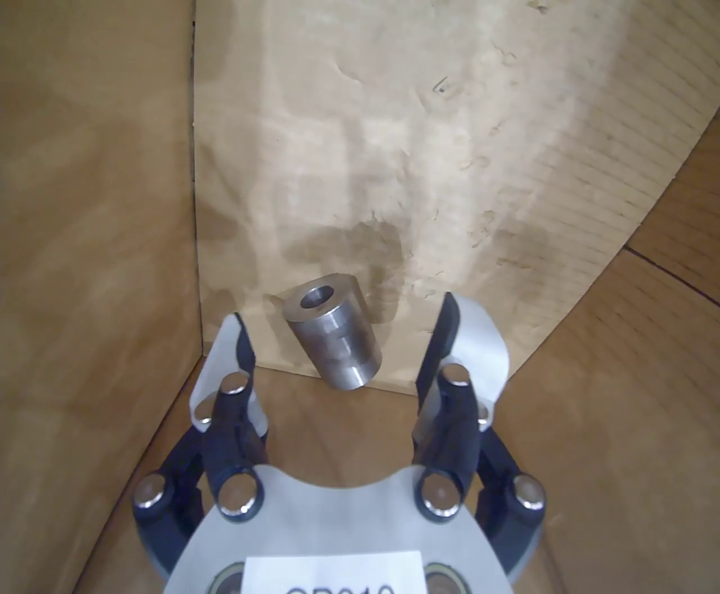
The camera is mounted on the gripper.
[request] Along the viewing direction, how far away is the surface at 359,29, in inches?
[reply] About 3.7 in from the camera.
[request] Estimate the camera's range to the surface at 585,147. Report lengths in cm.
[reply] Its depth is about 11.3 cm.
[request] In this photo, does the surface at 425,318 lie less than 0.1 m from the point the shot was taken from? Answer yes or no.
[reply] no
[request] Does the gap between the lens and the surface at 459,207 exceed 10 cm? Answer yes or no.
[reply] yes
